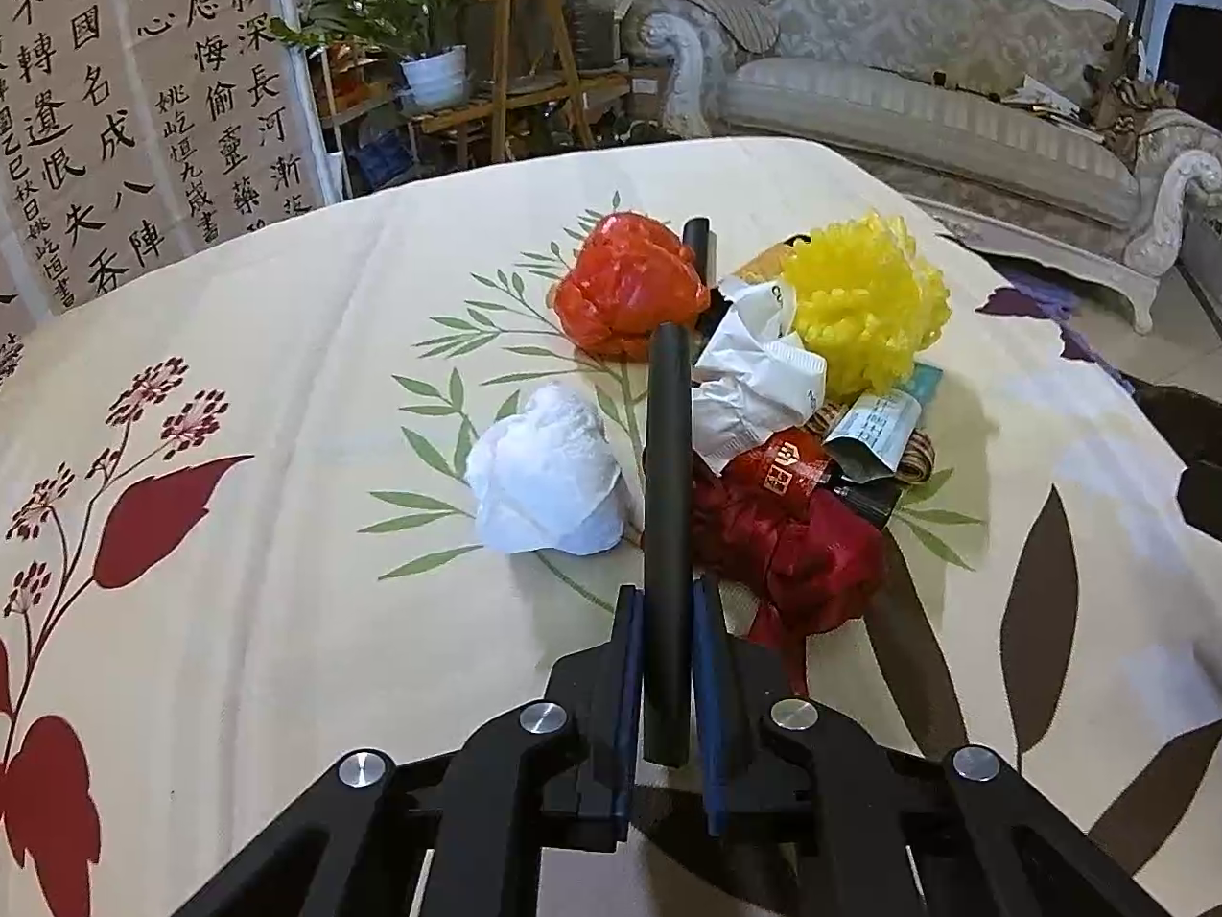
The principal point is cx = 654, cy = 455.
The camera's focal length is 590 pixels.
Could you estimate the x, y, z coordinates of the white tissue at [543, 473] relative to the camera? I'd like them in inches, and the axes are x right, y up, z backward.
(-1.1, -0.1, -5.2)

